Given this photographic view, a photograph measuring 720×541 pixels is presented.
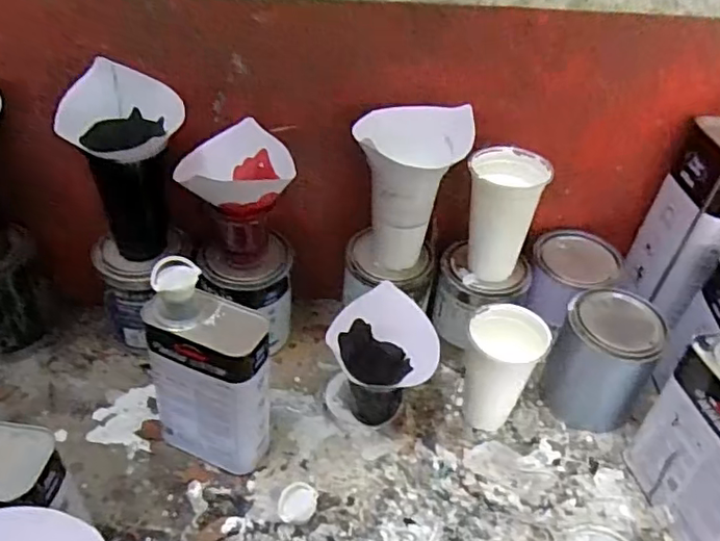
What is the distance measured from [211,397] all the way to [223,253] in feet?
0.562

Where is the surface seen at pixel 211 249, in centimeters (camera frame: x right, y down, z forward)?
(-16.5, -2.4, 68.7)

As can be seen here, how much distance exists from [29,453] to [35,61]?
389mm

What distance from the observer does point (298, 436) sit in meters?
0.687

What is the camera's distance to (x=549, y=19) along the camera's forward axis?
24.40 inches

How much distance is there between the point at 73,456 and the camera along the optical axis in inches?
25.82

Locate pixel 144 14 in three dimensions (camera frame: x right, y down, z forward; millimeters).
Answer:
(-206, -245, 591)

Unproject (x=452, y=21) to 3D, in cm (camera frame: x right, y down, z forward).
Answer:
(9.2, -24.9, 62.0)

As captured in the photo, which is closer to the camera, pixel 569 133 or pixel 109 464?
pixel 109 464

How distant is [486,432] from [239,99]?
45.8 cm

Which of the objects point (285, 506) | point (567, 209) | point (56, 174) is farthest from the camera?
point (567, 209)

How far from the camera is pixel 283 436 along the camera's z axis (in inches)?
27.16

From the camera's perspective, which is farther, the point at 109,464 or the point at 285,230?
the point at 285,230

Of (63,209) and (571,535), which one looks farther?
(63,209)

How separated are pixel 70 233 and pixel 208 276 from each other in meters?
0.192

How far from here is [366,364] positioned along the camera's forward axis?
665 mm

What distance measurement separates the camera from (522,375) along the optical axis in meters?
0.662

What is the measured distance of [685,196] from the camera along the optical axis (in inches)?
27.64

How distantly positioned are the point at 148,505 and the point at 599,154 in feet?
2.070

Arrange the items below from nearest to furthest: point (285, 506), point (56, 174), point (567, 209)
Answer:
point (285, 506), point (56, 174), point (567, 209)

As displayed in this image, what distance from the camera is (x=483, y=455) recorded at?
675 mm

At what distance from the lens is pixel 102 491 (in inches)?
24.61

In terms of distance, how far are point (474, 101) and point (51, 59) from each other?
43.8 cm
